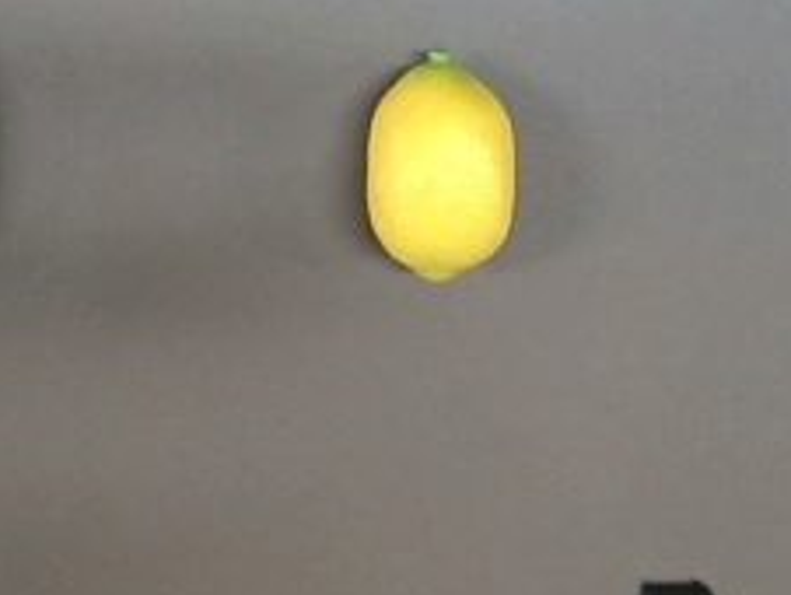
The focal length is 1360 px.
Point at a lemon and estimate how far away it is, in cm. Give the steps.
Location: (439, 155)
Edges: (441, 54), (441, 278)
Size in the image = 278 - 54 = 224 px
Actual size ≈ 9.0 cm
Distance = focal length × actual size / size in the image = 1360 × 9.0 / 224 = 54.6 cm
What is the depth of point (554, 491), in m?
0.603
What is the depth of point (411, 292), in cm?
59.4
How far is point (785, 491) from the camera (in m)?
0.596
